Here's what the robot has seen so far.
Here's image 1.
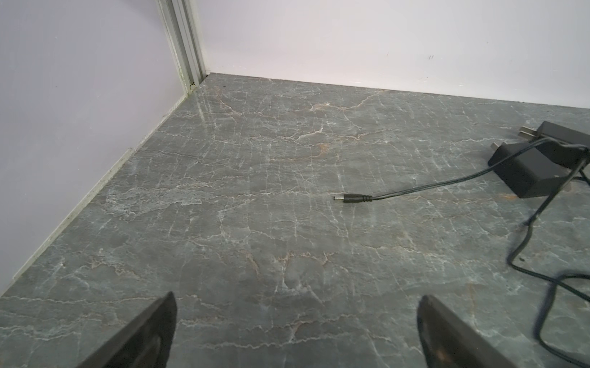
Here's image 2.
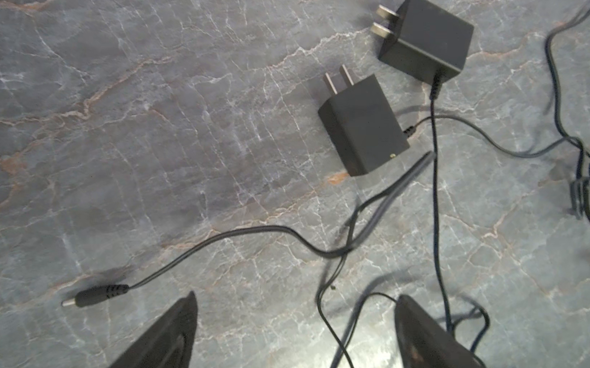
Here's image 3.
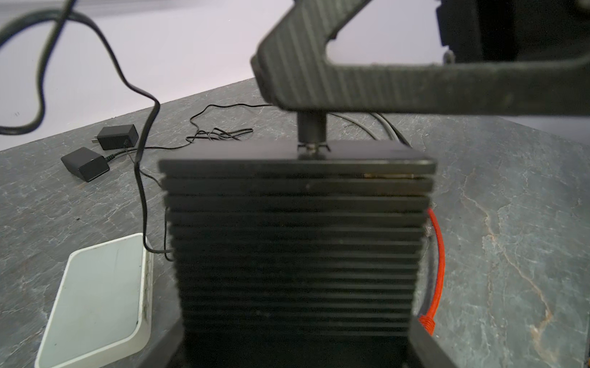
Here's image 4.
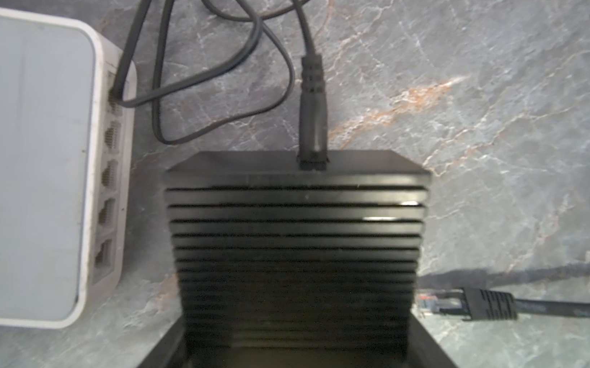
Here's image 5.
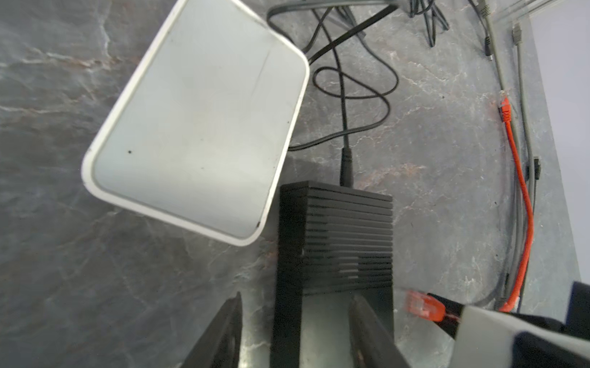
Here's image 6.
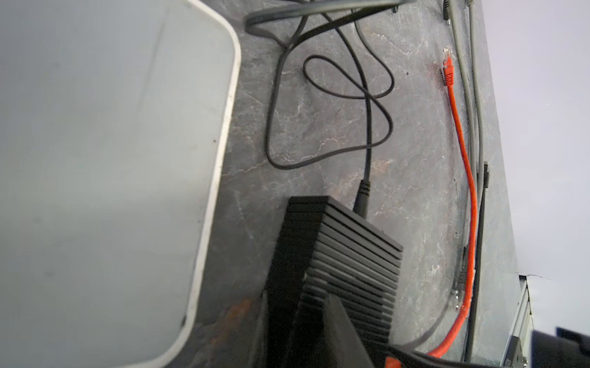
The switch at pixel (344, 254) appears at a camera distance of 10.5 cm.
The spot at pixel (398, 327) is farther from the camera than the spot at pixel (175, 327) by 12.1 cm.
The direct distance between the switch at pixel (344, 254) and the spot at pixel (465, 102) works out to 38.1 cm.
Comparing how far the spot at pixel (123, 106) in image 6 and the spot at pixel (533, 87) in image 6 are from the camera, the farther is the spot at pixel (533, 87) in image 6.
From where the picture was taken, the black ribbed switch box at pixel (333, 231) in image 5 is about 12.7 cm away.
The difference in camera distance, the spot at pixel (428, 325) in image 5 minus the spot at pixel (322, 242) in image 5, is 8.0 cm.
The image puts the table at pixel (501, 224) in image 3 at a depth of 30.7 cm.
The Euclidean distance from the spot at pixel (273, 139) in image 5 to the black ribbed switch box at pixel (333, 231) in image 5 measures 5.4 cm.
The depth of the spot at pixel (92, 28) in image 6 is 5.9 cm.
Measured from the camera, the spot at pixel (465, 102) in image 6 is 36.8 cm away.
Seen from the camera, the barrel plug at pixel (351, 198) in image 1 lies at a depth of 24.0 cm.
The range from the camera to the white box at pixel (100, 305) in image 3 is 20.4 cm.
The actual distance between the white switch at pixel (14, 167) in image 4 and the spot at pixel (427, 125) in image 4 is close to 16.7 cm.
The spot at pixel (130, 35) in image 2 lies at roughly 14.7 cm from the camera.
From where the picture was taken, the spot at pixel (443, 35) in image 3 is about 8.3 cm away.
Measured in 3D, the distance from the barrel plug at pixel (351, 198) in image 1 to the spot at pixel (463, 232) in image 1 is 9.9 cm.
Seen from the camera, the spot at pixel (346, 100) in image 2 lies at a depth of 14.4 cm.
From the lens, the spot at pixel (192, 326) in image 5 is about 11.1 cm away.
